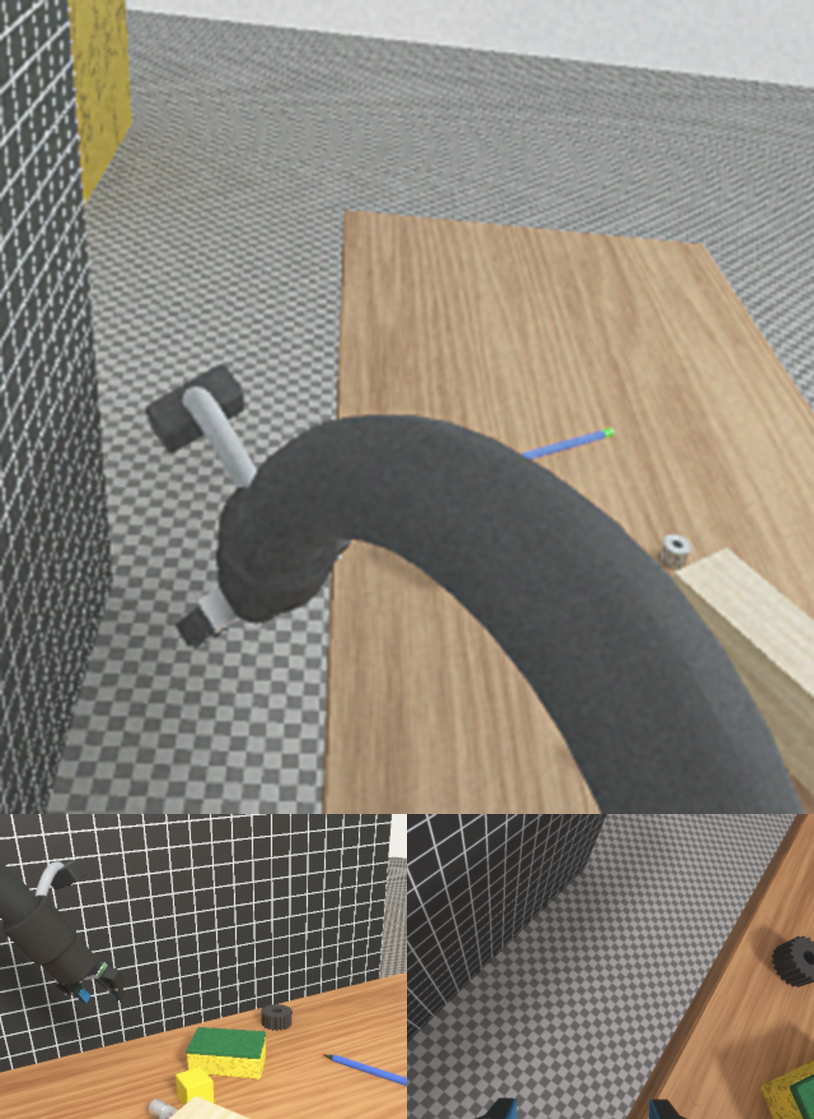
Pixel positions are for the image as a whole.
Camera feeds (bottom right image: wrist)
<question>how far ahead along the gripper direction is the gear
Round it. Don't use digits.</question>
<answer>twelve centimetres</answer>
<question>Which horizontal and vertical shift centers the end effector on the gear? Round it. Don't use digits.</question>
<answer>right by eighteen centimetres, then up by six centimetres</answer>
